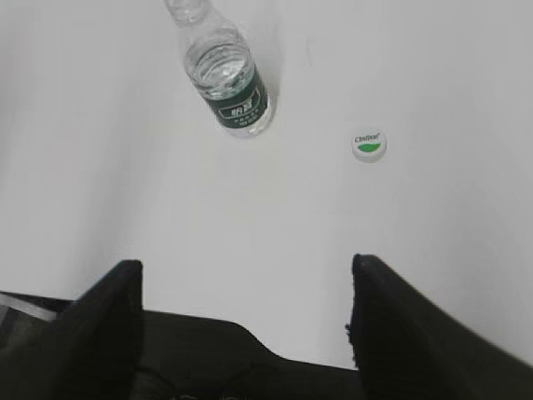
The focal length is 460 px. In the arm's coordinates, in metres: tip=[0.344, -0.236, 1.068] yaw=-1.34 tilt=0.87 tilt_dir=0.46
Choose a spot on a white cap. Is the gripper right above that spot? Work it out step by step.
White cap: at (368, 140)
Going straight down, the gripper lands at: (332, 363)
Error right in the picture: about 0.053 m
Error up in the picture: about 0.197 m
Picture right, in the arm's axes = (cos(yaw), sin(yaw)) = (cos(-1.34), sin(-1.34)) = (0.229, -0.973)
Picture up, in the arm's axes = (-sin(yaw), cos(yaw)) = (0.973, 0.229)
Move = error right * picture right + error up * picture up = 0.053 * (0.229, -0.973) + 0.197 * (0.973, 0.229) = (0.204, -0.006) m
New position = tip + move = (0.344, -0.236) + (0.204, -0.006) = (0.548, -0.242) m
Distance to move = sqrt(0.204^2 + (-0.006)^2) = 0.204 m
Lined up (within 0.02 m)? 0.204 >= 0.02, so no
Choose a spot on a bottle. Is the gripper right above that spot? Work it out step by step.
Bottle: at (219, 65)
Going straight down, the gripper lands at: (332, 363)
Error right in the picture: about -0.065 m
Error up in the picture: about 0.231 m
Picture right, in the arm's axes = (cos(yaw), sin(yaw)) = (cos(-1.34), sin(-1.34)) = (0.229, -0.973)
Picture up, in the arm's axes = (-sin(yaw), cos(yaw)) = (0.973, 0.229)
Move = error right * picture right + error up * picture up = -0.065 * (0.229, -0.973) + 0.231 * (0.973, 0.229) = (0.210, 0.116) m
New position = tip + move = (0.344, -0.236) + (0.210, 0.116) = (0.554, -0.120) m
Distance to move = sqrt(0.210^2 + 0.116^2) = 0.240 m
Lined up (within 0.02 m)? 0.240 >= 0.02, so no
